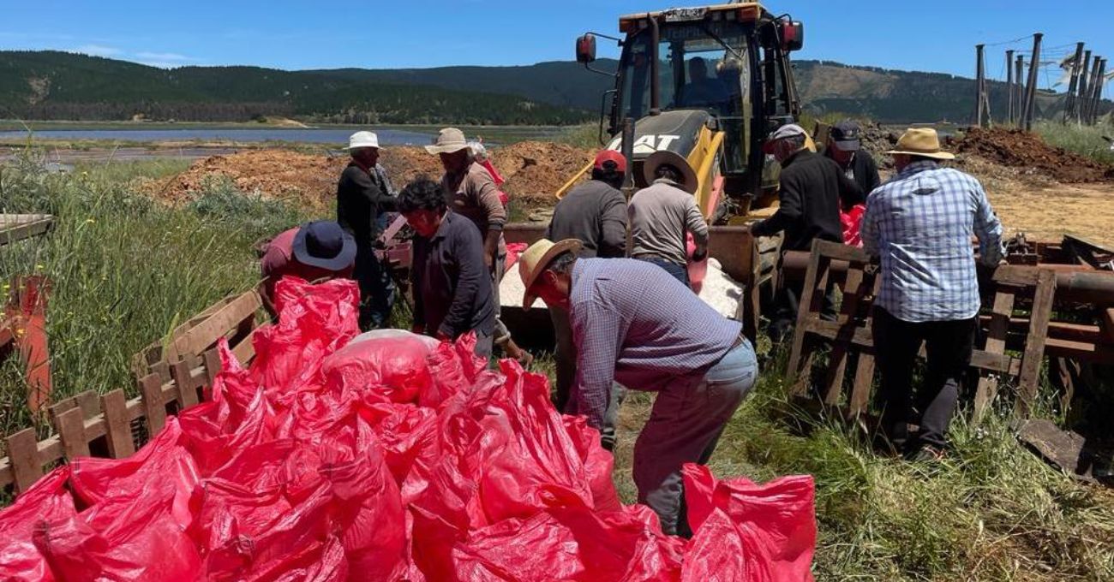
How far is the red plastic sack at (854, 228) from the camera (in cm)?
623.4
